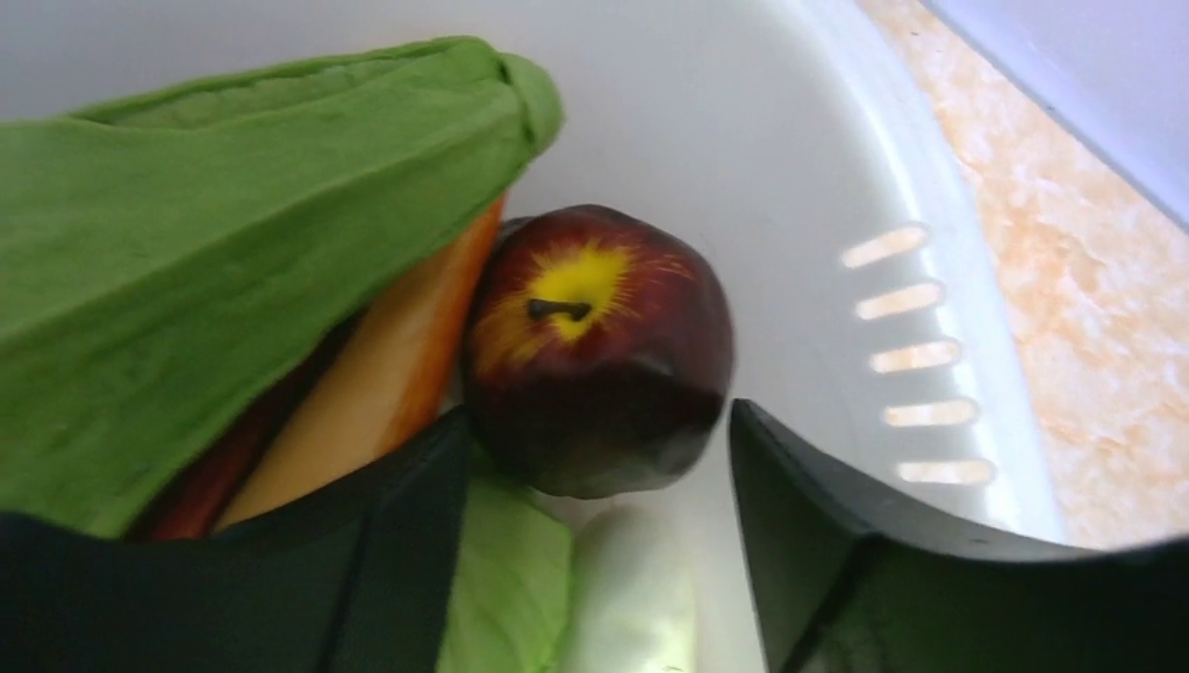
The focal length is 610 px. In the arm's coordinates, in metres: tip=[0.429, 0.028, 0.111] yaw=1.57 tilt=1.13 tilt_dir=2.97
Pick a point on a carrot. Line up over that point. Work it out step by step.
Carrot: pixel (379, 380)
Going straight down, the gripper lands at: (604, 415)
Offset right in the image ~ -0.053 m
Offset up in the image ~ 0.004 m
Image right, in the arm's axes = (cos(yaw), sin(yaw)) = (cos(1.57), sin(1.57)) = (0.001, 1.000)
Image up, in the arm's axes = (-sin(yaw), cos(yaw)) = (-1.000, 0.001)
Move = offset right * image right + offset up * image up = -0.053 * (0.001, 1.000) + 0.004 * (-1.000, 0.001) = (-0.004, -0.053) m
New position = tip + move = (0.429, 0.028) + (-0.004, -0.053) = (0.425, -0.025) m
Distance to move = sqrt((-0.004)**2 + (-0.053)**2) = 0.053 m
Lined up before moving (within 0.02 m)? 0.053 >= 0.02, so no
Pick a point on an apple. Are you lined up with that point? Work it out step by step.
Apple: pixel (595, 358)
Going straight down, the gripper lands at: (604, 415)
Offset right in the image ~ -0.011 m
Offset up in the image ~ 0.009 m
Image right, in the arm's axes = (cos(yaw), sin(yaw)) = (cos(1.57), sin(1.57)) = (0.001, 1.000)
Image up, in the arm's axes = (-sin(yaw), cos(yaw)) = (-1.000, 0.001)
Move = offset right * image right + offset up * image up = -0.011 * (0.001, 1.000) + 0.009 * (-1.000, 0.001) = (-0.009, -0.011) m
New position = tip + move = (0.429, 0.028) + (-0.009, -0.011) = (0.420, 0.017) m
Distance to move = sqrt((-0.009)**2 + (-0.011)**2) = 0.014 m
Lined up (within 0.02 m)? 0.014 < 0.02, so yes
